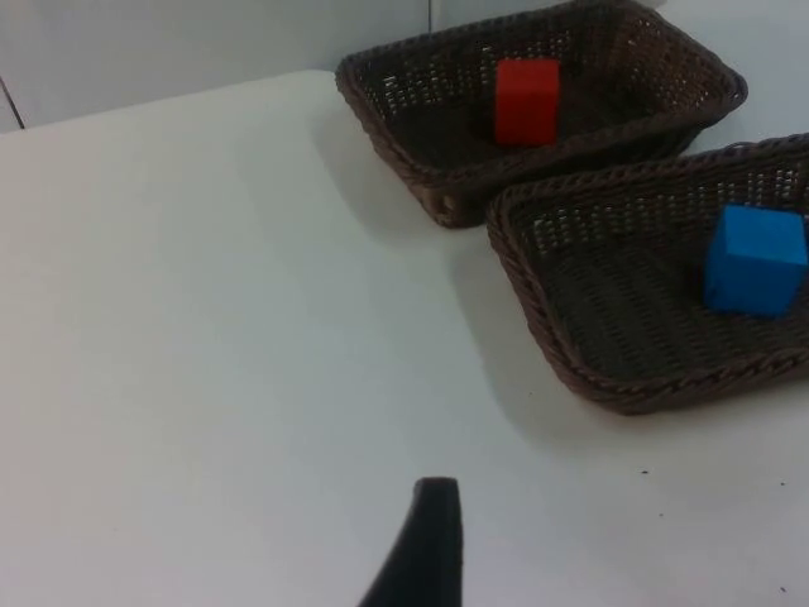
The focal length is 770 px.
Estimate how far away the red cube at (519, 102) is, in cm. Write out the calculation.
Real size ≈ 4.8 cm
Opposite edges: (496, 102), (558, 102)
Size in the image = 558 - 496 = 62 px
Distance from the camera = focal length × real size / size in the image = 770 × 4.8 / 62 = 59.6 cm
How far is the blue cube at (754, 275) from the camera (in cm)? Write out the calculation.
Real size ≈ 6.9 cm
Opposite edges: (751, 314), (762, 208)
Size in the image = √((762 - 751)² + (314 - 208)²) = 107 px
Distance from the camera = focal length × real size / size in the image = 770 × 6.9 / 107 = 49.7 cm
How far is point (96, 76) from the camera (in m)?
0.70
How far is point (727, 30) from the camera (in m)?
0.80
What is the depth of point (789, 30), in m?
0.80
